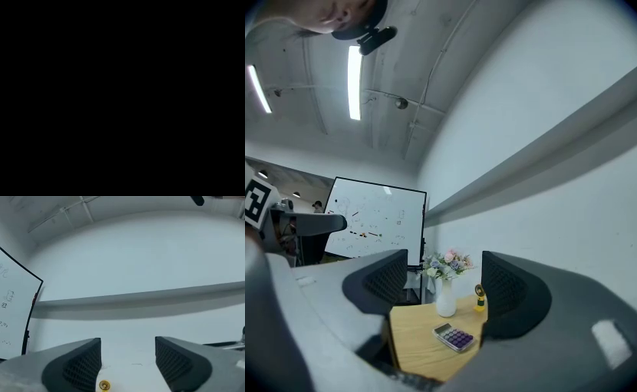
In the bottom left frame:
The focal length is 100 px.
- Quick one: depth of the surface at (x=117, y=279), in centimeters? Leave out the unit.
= 78.4
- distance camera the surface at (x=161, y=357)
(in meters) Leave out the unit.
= 0.084
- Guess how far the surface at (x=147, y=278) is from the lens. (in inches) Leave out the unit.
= 28.4
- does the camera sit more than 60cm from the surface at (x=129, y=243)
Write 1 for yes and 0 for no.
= 1
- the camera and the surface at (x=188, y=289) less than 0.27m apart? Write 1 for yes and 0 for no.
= 0
